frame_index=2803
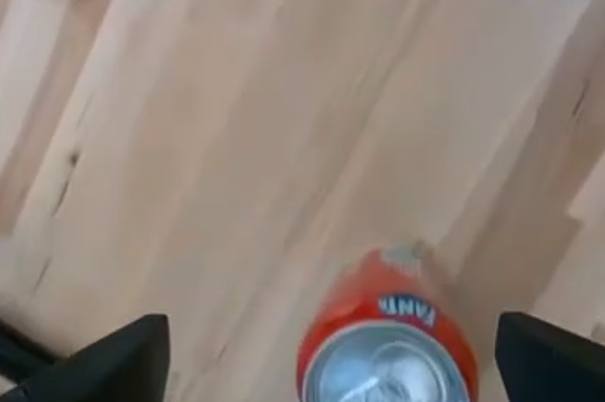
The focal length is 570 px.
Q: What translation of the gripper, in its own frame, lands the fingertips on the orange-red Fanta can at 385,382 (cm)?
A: Right 2.2 centimeters; down 5.1 centimeters; forward 6.3 centimeters
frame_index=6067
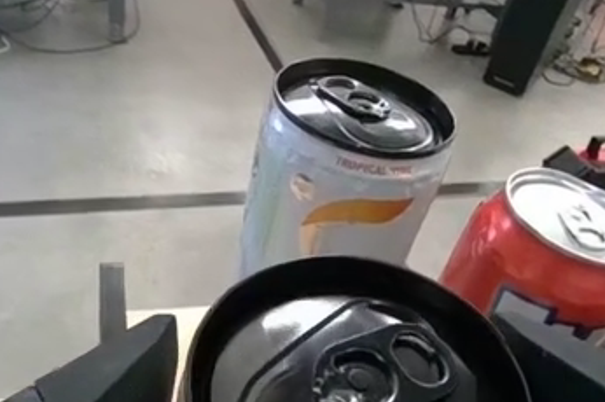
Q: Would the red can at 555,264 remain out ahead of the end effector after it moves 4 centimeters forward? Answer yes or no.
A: Yes
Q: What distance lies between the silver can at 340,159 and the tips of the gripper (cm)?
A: 5.5 centimeters
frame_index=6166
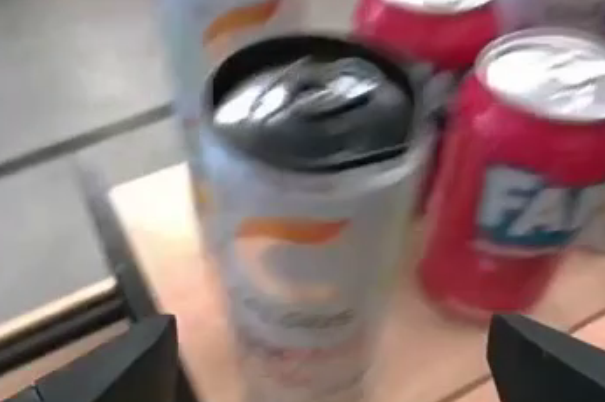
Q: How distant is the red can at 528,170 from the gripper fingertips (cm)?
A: 11.9 centimeters
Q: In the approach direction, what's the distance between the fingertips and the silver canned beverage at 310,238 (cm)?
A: 4.0 centimeters
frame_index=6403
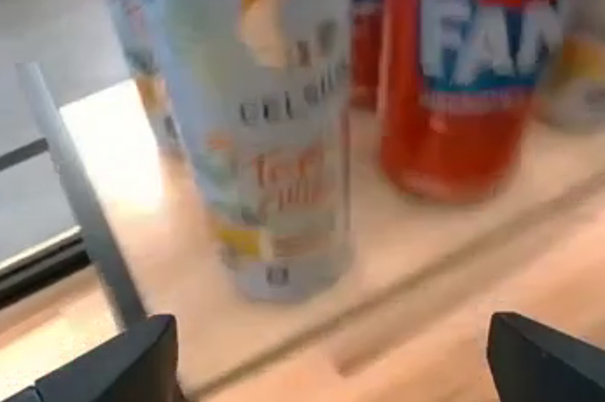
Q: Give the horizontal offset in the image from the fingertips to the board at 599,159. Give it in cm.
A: Right 13.8 centimeters
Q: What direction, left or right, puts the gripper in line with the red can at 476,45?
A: Right
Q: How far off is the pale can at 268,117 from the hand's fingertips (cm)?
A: 7.1 centimeters
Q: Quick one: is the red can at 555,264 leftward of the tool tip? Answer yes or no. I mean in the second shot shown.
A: No
